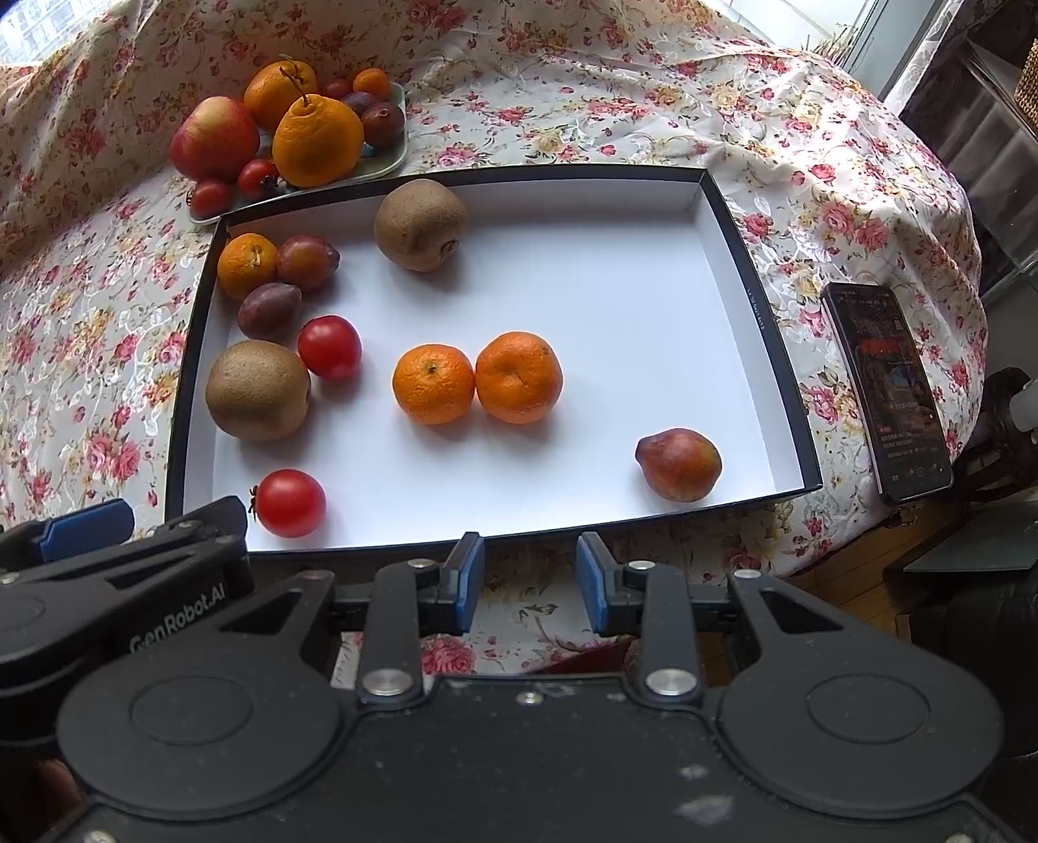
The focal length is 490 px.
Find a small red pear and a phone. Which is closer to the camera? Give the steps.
Small red pear: pixel (678, 463), depth ~ 21.8 cm
Phone: pixel (885, 389), depth ~ 26.8 cm
Comparison: 21.8 < 26.8
Closer: small red pear
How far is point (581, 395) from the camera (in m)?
0.258
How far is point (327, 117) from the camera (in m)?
0.256
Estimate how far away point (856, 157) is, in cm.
29.7
